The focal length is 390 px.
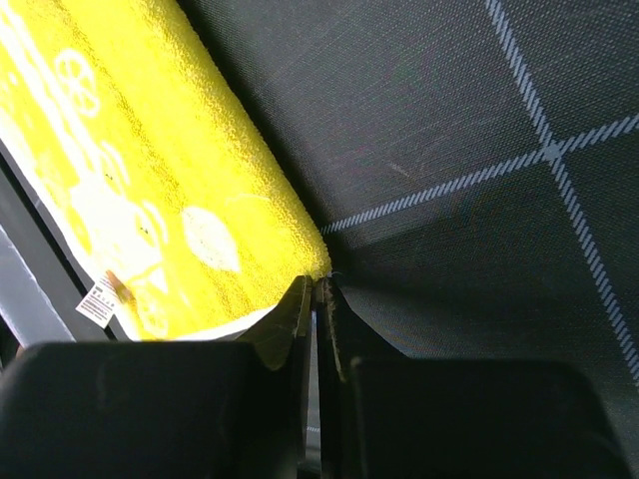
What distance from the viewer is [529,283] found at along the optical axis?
0.356 feet

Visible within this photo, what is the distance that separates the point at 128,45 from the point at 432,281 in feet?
0.489

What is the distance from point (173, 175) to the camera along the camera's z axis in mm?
177

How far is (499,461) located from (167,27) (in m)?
0.159

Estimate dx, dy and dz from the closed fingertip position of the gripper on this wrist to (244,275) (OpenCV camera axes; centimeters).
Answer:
(-3.2, -0.2, 2.5)

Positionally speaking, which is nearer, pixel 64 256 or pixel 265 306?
pixel 265 306

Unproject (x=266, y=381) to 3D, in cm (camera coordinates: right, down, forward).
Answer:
(-0.6, 1.6, 4.4)

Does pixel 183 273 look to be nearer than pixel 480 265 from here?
No

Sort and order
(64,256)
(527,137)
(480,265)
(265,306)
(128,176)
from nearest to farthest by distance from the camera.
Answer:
(527,137) → (480,265) → (265,306) → (128,176) → (64,256)

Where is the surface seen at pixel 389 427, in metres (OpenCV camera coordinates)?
(0.005, 0.015, 0.030)

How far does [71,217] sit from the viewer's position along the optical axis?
283 millimetres

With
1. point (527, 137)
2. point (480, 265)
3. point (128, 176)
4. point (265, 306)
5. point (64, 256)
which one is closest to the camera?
point (527, 137)

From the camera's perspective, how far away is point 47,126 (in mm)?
243

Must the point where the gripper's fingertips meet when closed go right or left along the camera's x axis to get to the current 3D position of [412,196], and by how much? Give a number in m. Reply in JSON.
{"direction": "right", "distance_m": 0.031}

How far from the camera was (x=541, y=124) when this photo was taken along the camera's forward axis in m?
0.091

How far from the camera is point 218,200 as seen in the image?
0.537ft

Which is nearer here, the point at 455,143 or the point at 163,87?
the point at 455,143

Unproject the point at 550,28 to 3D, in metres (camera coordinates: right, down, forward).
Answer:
(0.049, -0.045, 0.082)

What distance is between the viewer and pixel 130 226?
0.226m

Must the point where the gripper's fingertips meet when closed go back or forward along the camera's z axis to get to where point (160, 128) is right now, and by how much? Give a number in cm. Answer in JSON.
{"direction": "forward", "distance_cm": 1.9}

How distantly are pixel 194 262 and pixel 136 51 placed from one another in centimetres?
9.6

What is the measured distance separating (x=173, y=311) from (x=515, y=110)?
0.713 ft

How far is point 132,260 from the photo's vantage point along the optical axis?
0.249 m

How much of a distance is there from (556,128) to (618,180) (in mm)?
18

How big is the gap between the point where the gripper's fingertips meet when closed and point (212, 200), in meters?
0.059

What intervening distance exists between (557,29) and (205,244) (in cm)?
15.4

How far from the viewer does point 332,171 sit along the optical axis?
0.133 meters
